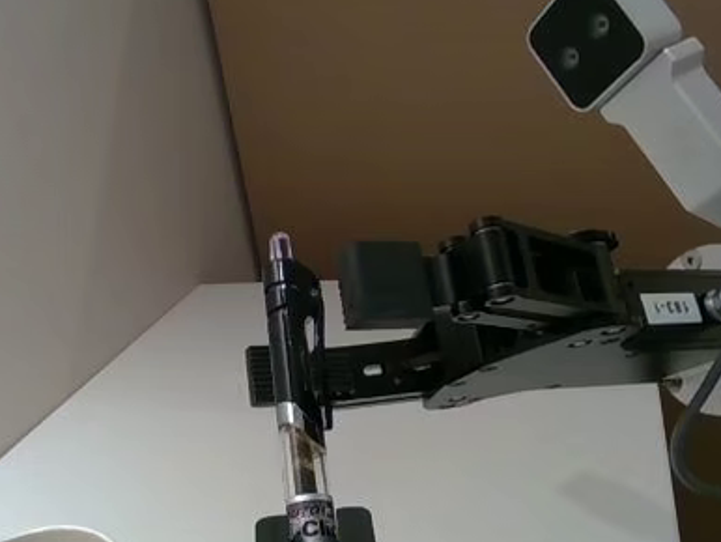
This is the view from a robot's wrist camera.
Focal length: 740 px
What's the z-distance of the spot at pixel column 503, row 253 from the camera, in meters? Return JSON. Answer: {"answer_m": 0.16}
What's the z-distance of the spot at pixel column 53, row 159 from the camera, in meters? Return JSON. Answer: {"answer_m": 0.66}
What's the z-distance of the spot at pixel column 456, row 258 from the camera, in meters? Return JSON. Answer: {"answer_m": 0.16}
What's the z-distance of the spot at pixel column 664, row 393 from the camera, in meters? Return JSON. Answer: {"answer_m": 0.90}
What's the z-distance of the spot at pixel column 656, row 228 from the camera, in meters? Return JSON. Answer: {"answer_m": 0.84}
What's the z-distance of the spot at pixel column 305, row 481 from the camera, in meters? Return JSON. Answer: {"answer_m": 0.17}
